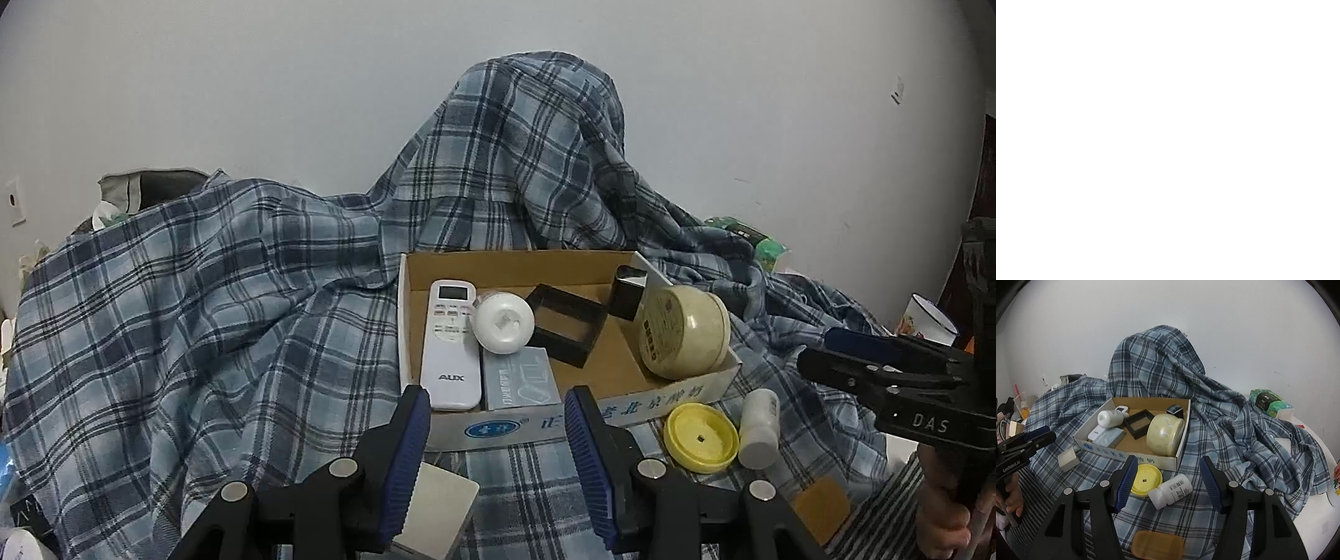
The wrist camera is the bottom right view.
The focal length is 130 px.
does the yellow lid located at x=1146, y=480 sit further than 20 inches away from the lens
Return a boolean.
false
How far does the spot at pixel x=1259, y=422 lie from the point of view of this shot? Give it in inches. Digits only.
9.2
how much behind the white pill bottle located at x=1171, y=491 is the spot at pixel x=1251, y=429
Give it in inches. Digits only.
2.9
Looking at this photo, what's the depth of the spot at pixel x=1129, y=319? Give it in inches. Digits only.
13.8
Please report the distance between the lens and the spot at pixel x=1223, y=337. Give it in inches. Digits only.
13.0
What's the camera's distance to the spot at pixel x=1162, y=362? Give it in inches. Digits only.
11.6
